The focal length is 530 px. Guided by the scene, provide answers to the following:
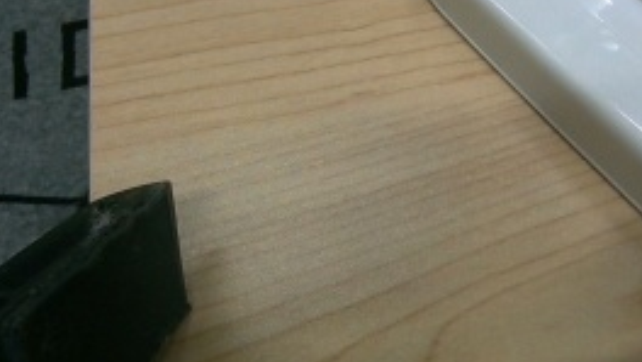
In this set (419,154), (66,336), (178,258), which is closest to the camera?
(66,336)

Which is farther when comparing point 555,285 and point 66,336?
point 555,285

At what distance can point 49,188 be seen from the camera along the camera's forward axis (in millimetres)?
798

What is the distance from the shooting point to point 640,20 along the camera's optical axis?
0.11m

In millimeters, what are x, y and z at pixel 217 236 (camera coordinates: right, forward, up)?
(-20, 107, -11)

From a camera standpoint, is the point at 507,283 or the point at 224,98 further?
the point at 224,98

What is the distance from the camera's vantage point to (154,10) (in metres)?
0.13

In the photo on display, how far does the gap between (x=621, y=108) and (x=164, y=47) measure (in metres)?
0.10

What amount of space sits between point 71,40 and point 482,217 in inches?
37.42

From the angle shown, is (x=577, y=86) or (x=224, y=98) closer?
(x=577, y=86)

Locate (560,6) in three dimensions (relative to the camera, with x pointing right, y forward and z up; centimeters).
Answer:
(5.0, 10.5, 3.7)

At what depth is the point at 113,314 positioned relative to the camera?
0.234ft

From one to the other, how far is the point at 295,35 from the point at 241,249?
0.173 feet

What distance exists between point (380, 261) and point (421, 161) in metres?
0.02

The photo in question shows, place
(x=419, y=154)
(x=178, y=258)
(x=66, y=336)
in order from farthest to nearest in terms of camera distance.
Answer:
1. (x=419, y=154)
2. (x=178, y=258)
3. (x=66, y=336)

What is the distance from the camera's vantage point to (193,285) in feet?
0.34

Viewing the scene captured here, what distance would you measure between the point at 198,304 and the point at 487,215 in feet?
0.19

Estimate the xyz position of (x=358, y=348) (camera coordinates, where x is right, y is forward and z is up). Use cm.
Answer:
(0.7, 9.4, -3.0)

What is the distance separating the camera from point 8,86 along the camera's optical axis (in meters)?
0.89

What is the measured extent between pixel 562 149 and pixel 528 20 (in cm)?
2.8

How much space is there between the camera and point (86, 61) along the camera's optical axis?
89.1 centimetres

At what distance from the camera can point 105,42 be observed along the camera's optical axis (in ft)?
0.43

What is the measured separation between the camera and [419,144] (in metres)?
0.11
